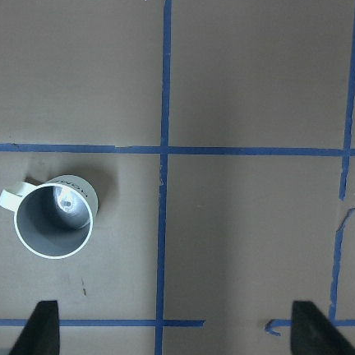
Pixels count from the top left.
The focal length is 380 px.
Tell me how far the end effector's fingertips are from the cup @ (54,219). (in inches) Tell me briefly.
Something like 14.5 inches.
